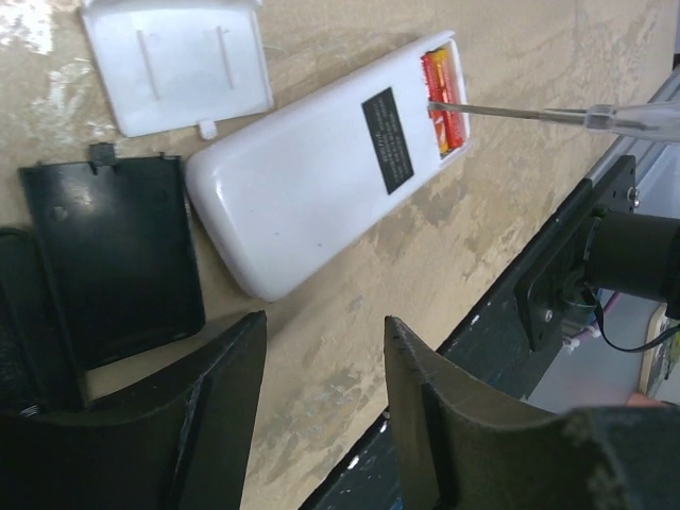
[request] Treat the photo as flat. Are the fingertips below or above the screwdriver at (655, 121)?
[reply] below
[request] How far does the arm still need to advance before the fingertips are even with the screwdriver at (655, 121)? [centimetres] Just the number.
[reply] 3.0
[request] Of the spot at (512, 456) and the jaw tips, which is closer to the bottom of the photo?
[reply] the spot at (512, 456)
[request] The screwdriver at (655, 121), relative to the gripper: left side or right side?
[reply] right
